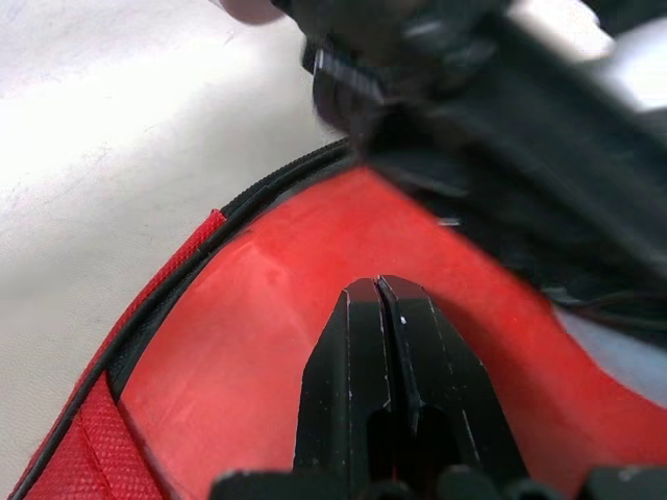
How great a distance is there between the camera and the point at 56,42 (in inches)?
8.21

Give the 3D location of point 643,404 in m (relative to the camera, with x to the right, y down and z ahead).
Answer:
(0.061, 0.030, 0.079)

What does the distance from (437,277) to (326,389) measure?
1.95 inches

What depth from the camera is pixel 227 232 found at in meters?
0.120

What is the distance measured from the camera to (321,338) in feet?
0.251

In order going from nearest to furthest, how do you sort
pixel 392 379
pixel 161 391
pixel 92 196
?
1. pixel 392 379
2. pixel 161 391
3. pixel 92 196

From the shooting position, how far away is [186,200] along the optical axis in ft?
0.478

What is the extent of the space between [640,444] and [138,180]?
163 millimetres

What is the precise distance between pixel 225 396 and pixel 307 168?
0.225ft

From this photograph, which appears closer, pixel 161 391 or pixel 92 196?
pixel 161 391

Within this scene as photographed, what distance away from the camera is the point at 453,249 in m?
0.106

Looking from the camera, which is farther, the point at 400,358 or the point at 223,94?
the point at 223,94

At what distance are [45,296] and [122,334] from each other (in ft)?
0.143

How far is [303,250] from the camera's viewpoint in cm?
11.2

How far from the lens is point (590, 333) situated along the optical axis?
83mm

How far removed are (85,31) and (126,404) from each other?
7.95 inches

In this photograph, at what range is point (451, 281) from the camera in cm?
10.1

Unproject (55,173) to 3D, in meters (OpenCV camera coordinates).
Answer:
(-0.106, -0.030, 0.159)

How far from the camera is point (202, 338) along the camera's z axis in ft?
0.348

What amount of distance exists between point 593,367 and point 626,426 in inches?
0.46

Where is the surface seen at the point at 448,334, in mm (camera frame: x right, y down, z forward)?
(21, 15, 72)

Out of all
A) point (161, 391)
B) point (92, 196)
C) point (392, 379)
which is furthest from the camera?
point (92, 196)

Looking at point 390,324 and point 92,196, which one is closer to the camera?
point 390,324
